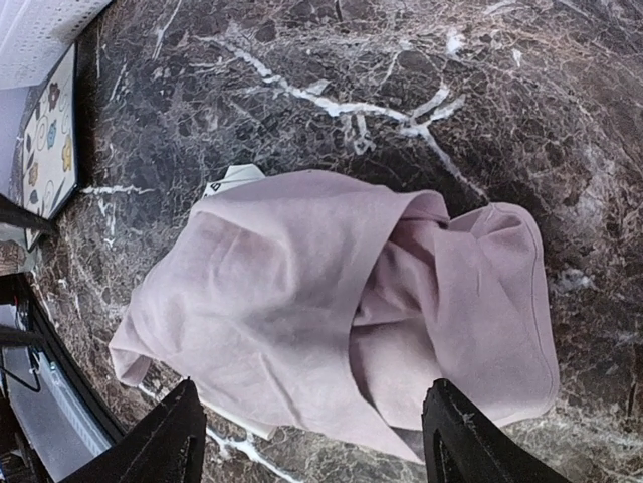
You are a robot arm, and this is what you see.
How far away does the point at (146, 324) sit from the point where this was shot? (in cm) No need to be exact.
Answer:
It's about 13 cm away.
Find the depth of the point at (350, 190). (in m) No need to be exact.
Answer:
Close to 0.11 m.
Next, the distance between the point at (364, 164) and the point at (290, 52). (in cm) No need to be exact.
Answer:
8 cm
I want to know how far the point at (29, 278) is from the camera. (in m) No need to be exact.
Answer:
The depth is 0.41 m.
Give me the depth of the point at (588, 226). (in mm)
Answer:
Around 112 mm.
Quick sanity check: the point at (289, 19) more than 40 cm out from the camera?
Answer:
no
